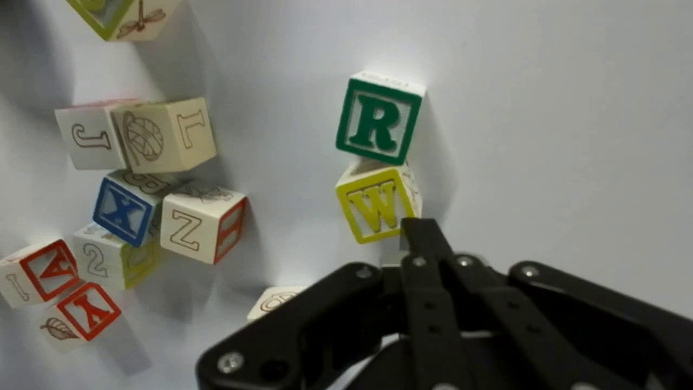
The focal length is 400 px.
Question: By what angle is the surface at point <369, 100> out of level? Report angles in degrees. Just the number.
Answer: 2

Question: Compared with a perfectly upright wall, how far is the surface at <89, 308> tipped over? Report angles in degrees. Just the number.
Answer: 2

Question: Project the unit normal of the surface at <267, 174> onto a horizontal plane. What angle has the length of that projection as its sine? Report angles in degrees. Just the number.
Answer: 0

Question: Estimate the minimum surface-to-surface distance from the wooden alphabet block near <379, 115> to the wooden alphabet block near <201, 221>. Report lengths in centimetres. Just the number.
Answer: 7.0

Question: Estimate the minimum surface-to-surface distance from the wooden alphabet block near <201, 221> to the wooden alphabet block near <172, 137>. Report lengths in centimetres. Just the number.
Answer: 1.2

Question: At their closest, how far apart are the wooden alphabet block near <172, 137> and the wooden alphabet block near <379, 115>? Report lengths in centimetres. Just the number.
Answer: 7.6

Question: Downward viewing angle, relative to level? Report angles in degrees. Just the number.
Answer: 65

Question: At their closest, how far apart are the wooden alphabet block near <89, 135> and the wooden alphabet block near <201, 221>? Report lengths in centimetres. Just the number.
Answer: 2.4

